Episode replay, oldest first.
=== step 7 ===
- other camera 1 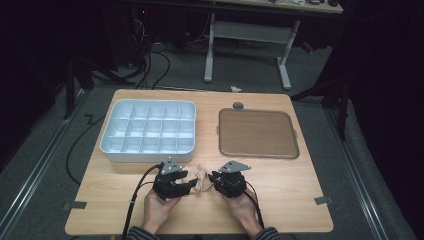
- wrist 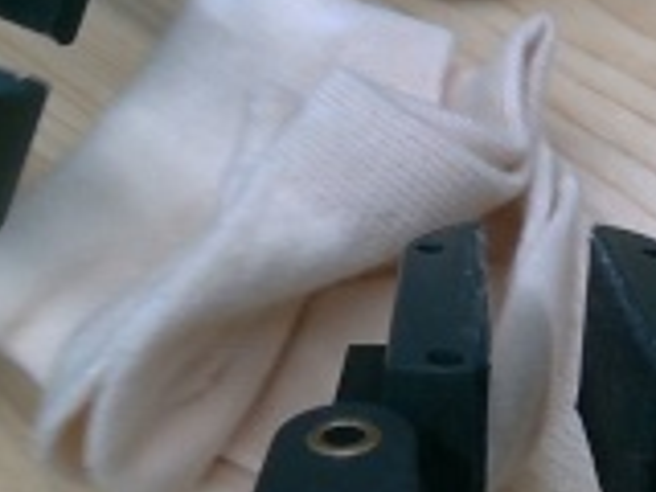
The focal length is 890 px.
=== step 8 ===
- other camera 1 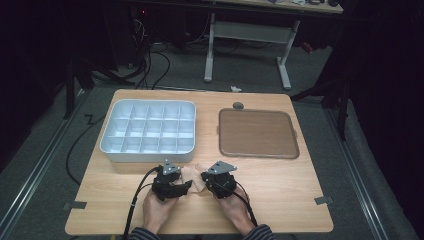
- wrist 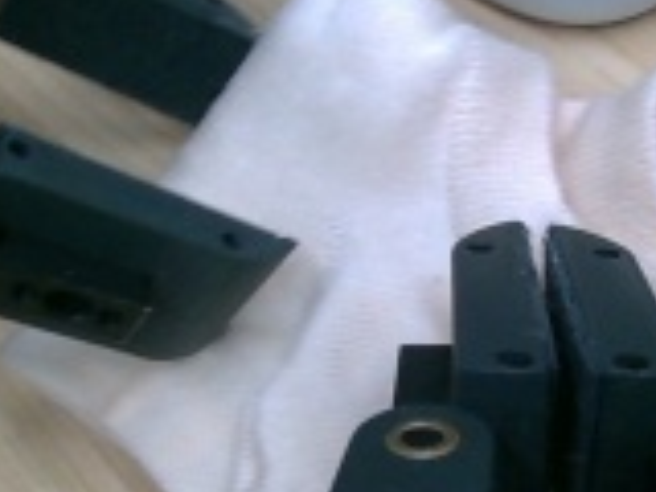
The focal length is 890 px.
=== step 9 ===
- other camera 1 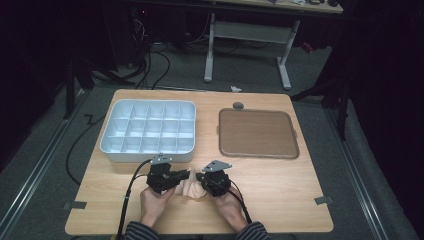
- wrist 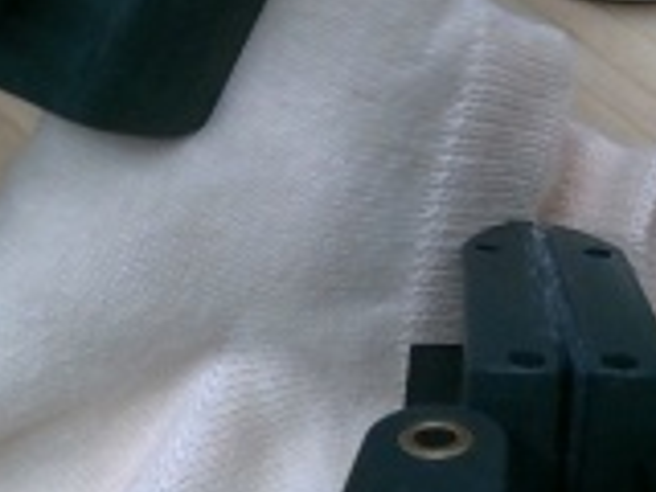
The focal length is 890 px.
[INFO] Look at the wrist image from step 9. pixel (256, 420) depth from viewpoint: 9.2cm.
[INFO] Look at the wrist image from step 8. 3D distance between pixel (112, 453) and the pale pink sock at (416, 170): 6.3cm.
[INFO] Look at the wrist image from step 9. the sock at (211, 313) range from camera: 8.6cm.
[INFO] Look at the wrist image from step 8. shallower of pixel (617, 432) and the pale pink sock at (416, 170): Pixel (617, 432).
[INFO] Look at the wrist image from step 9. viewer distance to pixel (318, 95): 7.8cm.
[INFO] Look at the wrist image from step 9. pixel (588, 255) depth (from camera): 9.0cm.
